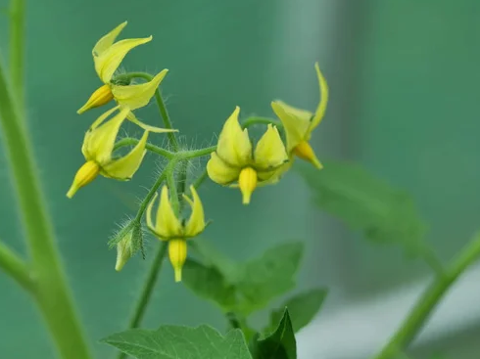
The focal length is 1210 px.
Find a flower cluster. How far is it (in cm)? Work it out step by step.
Location: (219, 163)
Edges: (84, 138), (321, 167)
Size in pixels = √((321 - 84)² + (167 - 138)²) = 239 px
Actual size ≈ 4.4 cm
Distance = focal length × actual size / size in pixels = 1210 × 4.4 / 239 = 22.3 cm
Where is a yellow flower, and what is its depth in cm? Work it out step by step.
Location: (303, 123)
Edges: (297, 156), (316, 63)
Size in pixels = √((316 - 297)² + (156 - 63)²) = 95 px
Actual size ≈ 1.8 cm
Distance = focal length × actual size / size in pixels = 1210 × 1.8 / 95 = 22.9 cm
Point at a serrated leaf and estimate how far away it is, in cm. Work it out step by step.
Location: (368, 205)
Edges: (299, 166), (428, 249)
Size in pixels = √((428 - 299)² + (249 - 166)²) = 153 px
Actual size ≈ 4.1 cm
Distance = focal length × actual size / size in pixels = 1210 × 4.1 / 153 = 32.4 cm
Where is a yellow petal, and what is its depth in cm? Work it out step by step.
Location: (322, 100)
Edges: (309, 137), (317, 64)
Size in pixels = √((317 - 309)² + (137 - 64)²) = 73 px
Actual size ≈ 1.4 cm
Distance = focal length × actual size / size in pixels = 1210 × 1.4 / 73 = 23.2 cm
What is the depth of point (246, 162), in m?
0.22
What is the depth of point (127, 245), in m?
0.23
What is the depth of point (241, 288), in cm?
27.8
